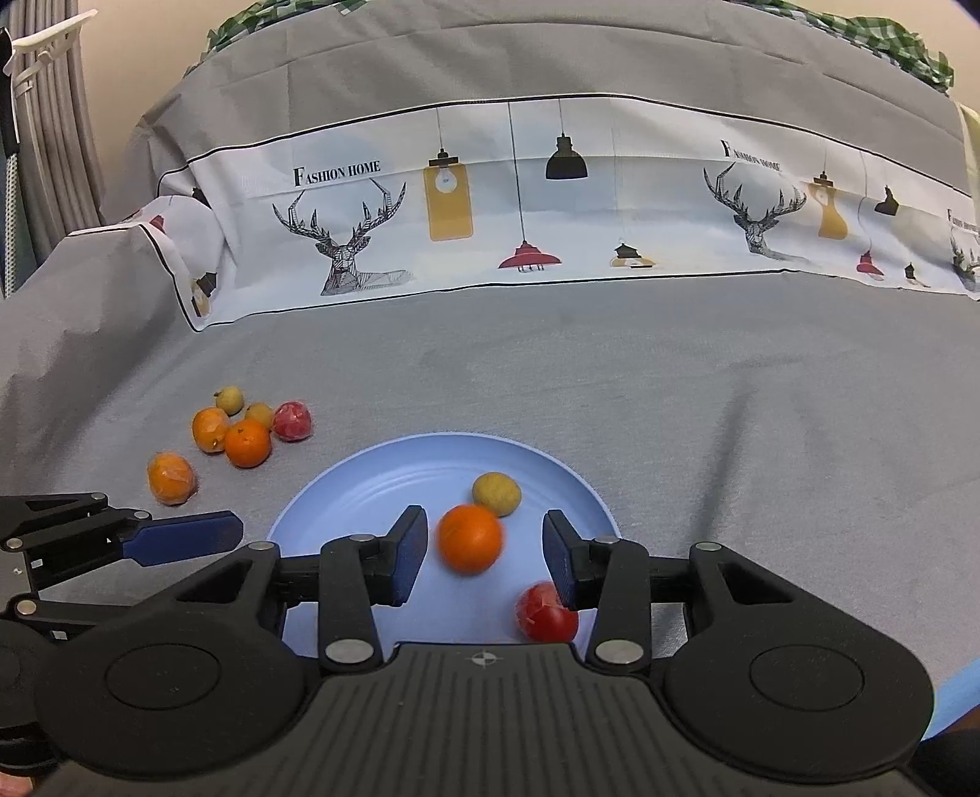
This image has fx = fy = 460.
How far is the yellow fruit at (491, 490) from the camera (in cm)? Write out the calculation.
Real span ~ 3.0 cm
Edge pixels: (474, 480), (518, 505)
Span in pixels = sqrt((518 - 474)**2 + (505 - 480)**2) = 51 px
Distance from the camera = focal length * real span / span in pixels = 460 * 3.0 / 51 = 27.1 cm
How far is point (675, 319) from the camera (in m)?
0.449
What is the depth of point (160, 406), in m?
0.393
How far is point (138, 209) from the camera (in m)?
0.592
